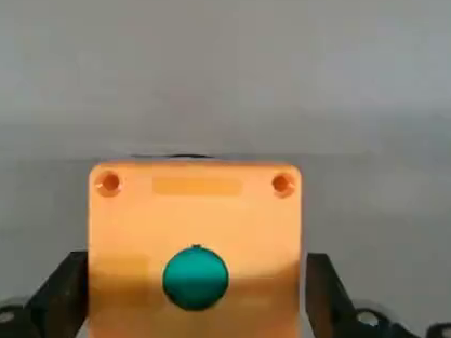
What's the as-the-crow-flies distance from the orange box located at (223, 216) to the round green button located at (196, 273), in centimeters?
around 2.1 centimeters
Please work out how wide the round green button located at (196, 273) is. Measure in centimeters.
around 2.1 centimeters
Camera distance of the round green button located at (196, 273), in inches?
around 5.4 inches
